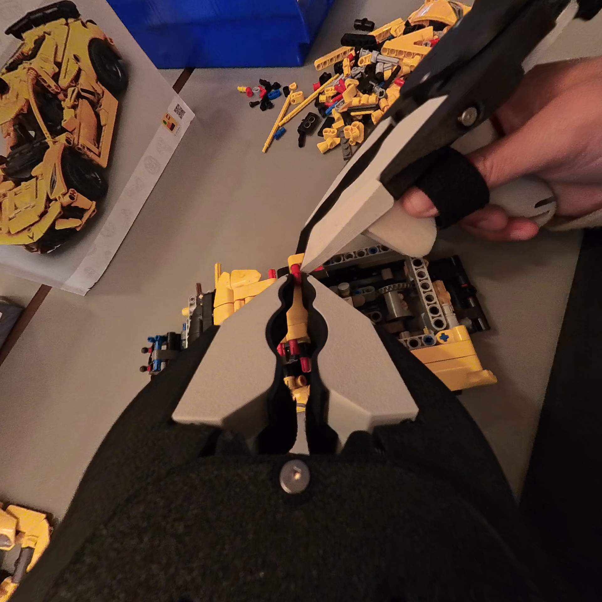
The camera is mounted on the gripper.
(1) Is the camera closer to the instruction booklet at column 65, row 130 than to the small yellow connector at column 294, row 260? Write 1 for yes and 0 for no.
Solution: 0
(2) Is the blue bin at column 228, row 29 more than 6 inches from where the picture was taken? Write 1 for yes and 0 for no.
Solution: 1
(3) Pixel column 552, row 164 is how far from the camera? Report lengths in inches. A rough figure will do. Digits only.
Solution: 5
